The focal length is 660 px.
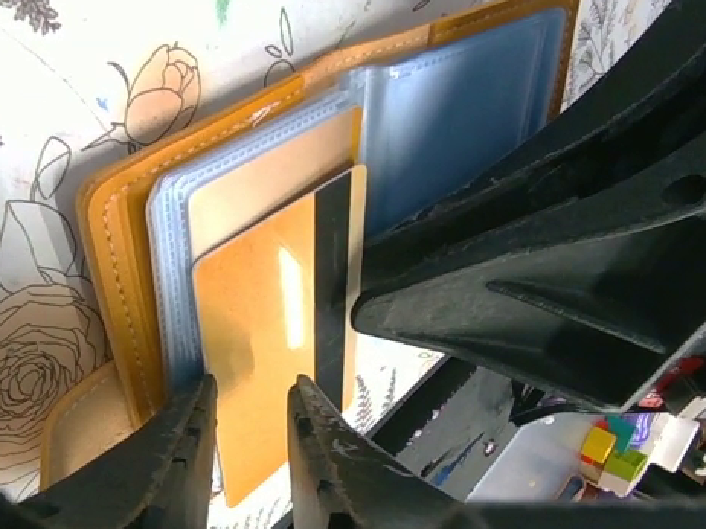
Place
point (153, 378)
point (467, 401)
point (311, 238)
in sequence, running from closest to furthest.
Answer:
point (153, 378) → point (311, 238) → point (467, 401)

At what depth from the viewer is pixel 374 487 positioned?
8.2cm

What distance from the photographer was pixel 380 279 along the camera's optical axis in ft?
0.59

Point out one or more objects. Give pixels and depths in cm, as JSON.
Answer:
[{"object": "beige card", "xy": [264, 176], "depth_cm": 13.1}]

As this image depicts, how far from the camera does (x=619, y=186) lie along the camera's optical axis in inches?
6.21

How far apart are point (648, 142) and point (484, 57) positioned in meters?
0.05

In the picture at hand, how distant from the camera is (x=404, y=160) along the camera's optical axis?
6.83 inches

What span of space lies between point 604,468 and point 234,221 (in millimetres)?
791

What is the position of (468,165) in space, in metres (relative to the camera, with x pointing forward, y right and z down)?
(0.200, 0.033, -0.029)

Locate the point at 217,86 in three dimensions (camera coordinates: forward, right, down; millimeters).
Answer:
(126, -26, -34)

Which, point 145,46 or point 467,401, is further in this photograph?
point 467,401

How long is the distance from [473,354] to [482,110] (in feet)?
0.23

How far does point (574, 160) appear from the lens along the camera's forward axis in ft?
0.58

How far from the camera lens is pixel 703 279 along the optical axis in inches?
6.53

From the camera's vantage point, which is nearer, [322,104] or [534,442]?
[322,104]

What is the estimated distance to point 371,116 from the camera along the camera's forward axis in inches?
6.18

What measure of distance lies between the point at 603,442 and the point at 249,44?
766 millimetres

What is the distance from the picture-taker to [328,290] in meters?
0.17
